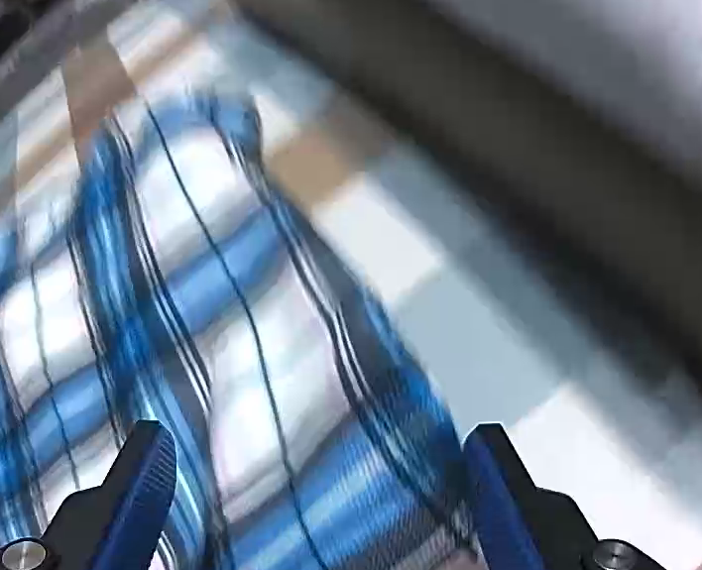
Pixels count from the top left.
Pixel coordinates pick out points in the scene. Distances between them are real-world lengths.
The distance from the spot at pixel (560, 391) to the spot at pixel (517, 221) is 6 cm.
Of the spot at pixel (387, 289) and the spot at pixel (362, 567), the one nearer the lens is the spot at pixel (362, 567).
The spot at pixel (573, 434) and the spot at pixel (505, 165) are 8 cm apart.
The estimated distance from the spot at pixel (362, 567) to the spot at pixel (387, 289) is 11 cm.
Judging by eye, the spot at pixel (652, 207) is 14 cm from the camera.
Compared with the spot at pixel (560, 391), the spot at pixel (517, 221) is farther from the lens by 4 cm.
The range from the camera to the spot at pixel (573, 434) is 16 cm.
